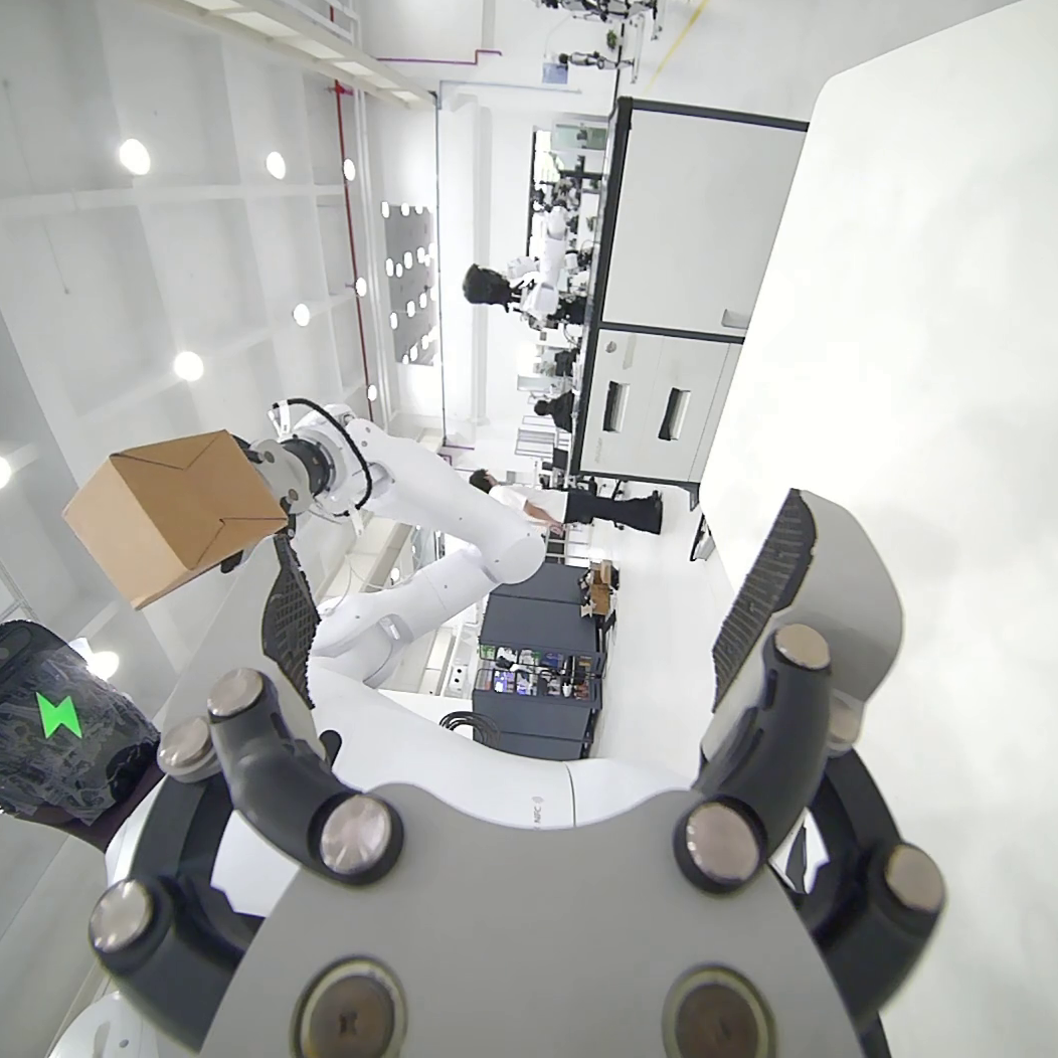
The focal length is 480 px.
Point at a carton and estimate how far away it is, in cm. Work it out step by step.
Pixel: (171, 517)
Endpoints: (136, 447), (206, 570)
Span in the image = sqrt((206 - 136)^2 + (570 - 447)^2) = 142 px
Actual span ≈ 8.5 cm
Depth = focal length * actual span / span in the image = 480 * 8.5 / 142 = 28.7 cm
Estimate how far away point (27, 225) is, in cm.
243.3
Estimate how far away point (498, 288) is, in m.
2.384
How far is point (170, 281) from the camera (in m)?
3.384
